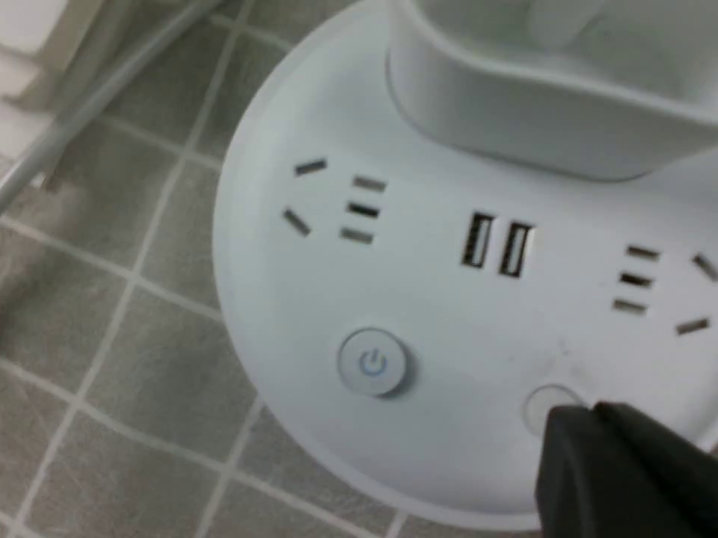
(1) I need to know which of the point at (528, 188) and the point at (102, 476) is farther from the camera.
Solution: The point at (102, 476)
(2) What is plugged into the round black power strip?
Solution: The round power strip is white, not black.
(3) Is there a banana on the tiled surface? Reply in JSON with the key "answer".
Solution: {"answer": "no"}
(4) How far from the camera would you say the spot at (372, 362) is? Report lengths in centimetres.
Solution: 15.3 centimetres
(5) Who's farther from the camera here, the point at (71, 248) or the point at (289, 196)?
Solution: The point at (71, 248)
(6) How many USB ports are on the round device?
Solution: There are two USB ports.
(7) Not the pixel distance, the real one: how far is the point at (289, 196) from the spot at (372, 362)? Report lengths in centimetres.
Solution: 4.3 centimetres
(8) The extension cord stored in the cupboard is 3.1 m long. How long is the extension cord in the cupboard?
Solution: 3.1 m
